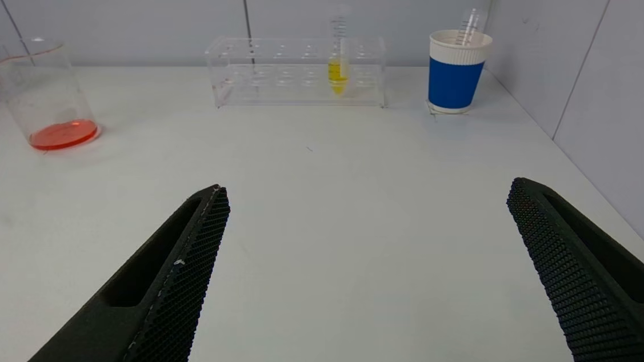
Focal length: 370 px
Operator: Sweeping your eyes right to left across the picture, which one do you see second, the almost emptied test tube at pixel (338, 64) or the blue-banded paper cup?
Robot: the almost emptied test tube
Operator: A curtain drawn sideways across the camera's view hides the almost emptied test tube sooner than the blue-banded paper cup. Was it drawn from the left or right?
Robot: left
